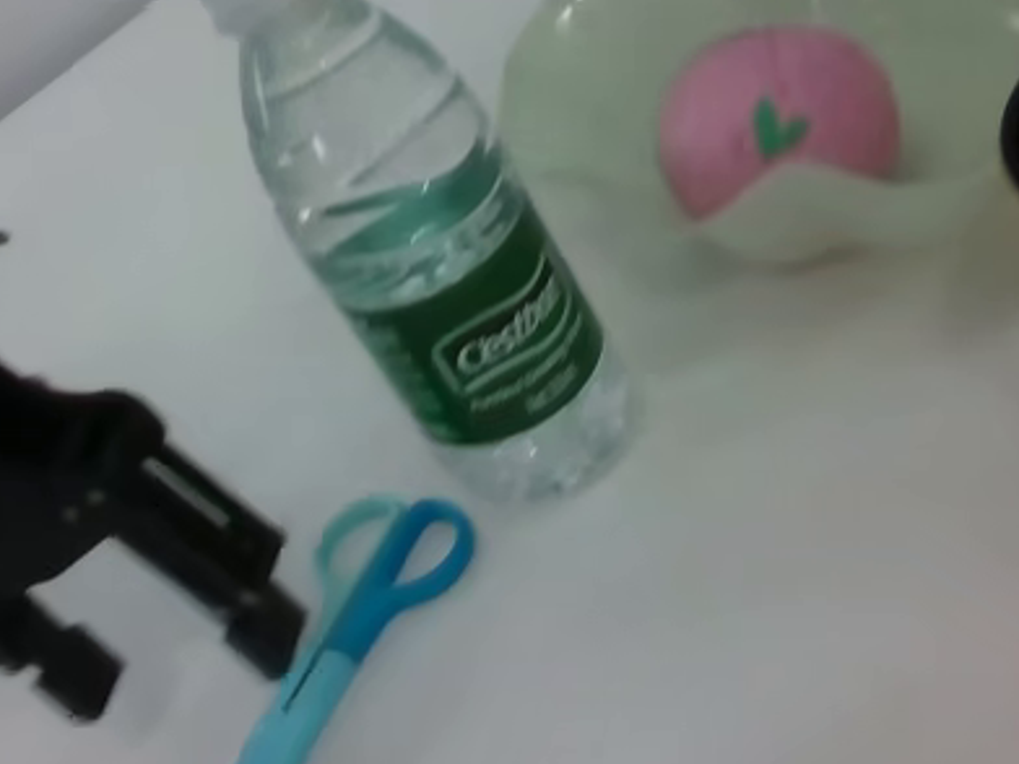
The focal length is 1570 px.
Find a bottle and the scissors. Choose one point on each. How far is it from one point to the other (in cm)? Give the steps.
Bottle: pixel (396, 193), depth: about 36.2 cm
Scissors: pixel (367, 598), depth: about 42.4 cm
Difference across the image: about 10.5 cm
Depth difference = 42.4 - 36.2 = 6.2 cm
Distance = sqrt(difference across the image^2 + depth difference^2) = sqrt(10.5^2 + 6.2^2) = 12.2 cm
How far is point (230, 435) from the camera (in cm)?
52.7
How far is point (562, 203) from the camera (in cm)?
53.8
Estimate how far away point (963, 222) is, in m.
0.411
